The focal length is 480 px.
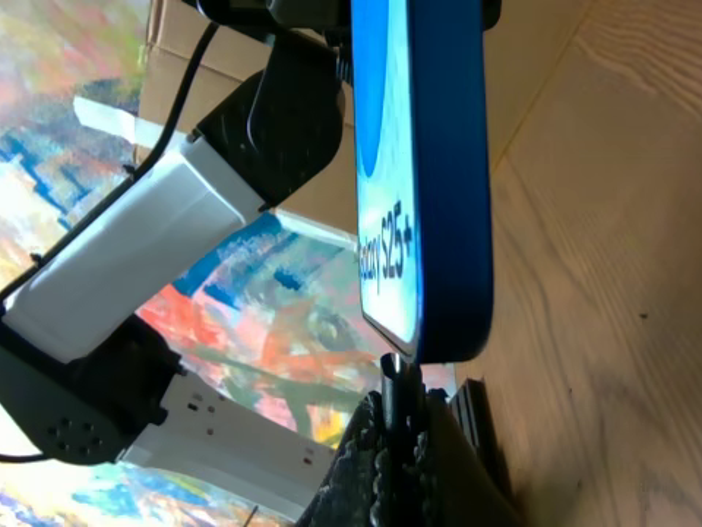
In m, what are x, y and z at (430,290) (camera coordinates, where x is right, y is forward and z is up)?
(0.010, 0.060, -0.003)

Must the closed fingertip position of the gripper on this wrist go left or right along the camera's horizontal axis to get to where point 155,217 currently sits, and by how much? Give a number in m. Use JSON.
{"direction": "left", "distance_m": 0.117}

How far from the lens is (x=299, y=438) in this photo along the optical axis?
417mm

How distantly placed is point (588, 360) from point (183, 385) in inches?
14.16

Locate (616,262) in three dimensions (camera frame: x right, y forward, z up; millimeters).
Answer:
(256, 438, 1)

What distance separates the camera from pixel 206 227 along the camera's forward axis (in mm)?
281

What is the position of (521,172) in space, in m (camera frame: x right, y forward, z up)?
(0.265, 0.716, 0.142)

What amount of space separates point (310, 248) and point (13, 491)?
1256 millimetres

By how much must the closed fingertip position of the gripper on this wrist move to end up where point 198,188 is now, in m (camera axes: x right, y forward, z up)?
(-0.090, 0.172, 0.076)

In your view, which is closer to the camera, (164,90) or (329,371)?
(164,90)

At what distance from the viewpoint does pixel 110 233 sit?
28.3 cm

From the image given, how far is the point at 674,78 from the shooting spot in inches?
17.37

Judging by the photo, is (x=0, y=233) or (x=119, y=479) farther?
(x=119, y=479)

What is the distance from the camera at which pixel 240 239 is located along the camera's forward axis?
1.01 metres

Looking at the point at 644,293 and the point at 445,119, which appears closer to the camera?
the point at 445,119

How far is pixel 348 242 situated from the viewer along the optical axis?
938 mm

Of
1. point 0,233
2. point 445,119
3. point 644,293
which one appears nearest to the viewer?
point 445,119

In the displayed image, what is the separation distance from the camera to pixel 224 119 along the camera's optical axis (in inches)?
9.94

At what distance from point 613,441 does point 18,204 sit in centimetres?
108.6

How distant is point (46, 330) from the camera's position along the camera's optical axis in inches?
12.26

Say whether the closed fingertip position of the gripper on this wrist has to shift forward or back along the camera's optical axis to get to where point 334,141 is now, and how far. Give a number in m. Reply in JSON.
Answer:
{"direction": "forward", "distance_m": 0.155}

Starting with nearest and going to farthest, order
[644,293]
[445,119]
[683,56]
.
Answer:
[445,119] < [644,293] < [683,56]

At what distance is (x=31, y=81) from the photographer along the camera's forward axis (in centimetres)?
85.6

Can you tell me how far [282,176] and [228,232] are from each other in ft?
0.17

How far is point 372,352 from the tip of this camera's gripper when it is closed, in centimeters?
104.1

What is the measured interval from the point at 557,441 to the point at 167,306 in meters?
0.91

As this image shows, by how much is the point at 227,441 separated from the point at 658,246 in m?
0.40
